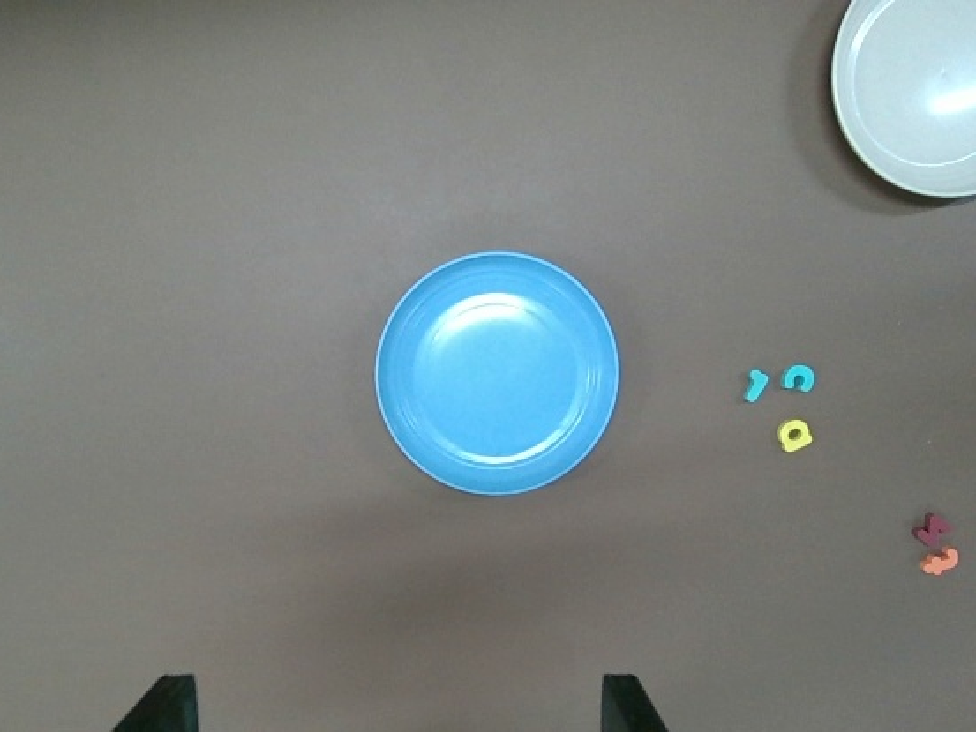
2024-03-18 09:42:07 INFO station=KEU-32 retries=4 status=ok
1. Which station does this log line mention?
The log line mentions station KEU-32.
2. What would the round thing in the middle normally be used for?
It is normally used for serving or eating food.
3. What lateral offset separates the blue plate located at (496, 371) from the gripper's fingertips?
right by 5.3 centimeters
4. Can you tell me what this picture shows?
It shows a blue plate on a plain grey-brown surface, with part of a whitish plate in the top right corner, a few small colourful letter-like pieces on the right and two dark gripper tips at the bottom edge.
